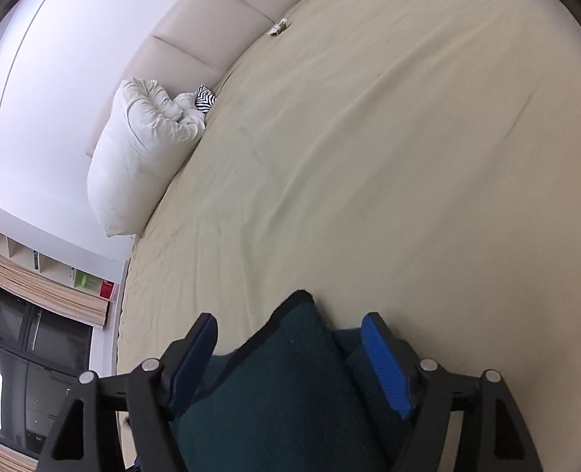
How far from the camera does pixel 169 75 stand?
42.42 inches

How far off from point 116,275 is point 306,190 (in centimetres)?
216.8

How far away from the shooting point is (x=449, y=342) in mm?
97

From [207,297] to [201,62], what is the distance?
4.636 feet

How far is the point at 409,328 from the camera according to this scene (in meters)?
0.12

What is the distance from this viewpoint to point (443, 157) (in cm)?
13.7

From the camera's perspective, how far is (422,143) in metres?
0.15

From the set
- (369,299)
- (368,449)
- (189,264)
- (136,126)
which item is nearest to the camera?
(368,449)

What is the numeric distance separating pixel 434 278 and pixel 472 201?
2.05 inches

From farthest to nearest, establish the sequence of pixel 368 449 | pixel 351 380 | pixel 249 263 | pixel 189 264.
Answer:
1. pixel 189 264
2. pixel 249 263
3. pixel 351 380
4. pixel 368 449

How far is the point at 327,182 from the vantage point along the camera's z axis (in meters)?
0.22

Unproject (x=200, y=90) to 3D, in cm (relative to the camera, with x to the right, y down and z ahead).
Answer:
(-49.3, -81.3, 112.6)

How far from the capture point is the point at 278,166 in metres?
0.30

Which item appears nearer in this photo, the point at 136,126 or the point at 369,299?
the point at 369,299

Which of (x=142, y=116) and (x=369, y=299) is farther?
(x=142, y=116)

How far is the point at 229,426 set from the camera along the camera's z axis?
0.17 metres

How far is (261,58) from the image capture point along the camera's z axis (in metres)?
0.76

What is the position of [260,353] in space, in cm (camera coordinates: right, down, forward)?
(-2.4, 9.3, 17.9)

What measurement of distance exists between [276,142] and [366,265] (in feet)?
0.78

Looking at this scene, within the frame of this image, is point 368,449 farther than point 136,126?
No

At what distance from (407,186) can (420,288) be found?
7.1 cm

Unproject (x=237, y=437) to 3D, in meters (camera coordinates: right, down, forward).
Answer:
(-0.045, 0.170, 0.153)

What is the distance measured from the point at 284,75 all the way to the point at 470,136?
1.450 ft
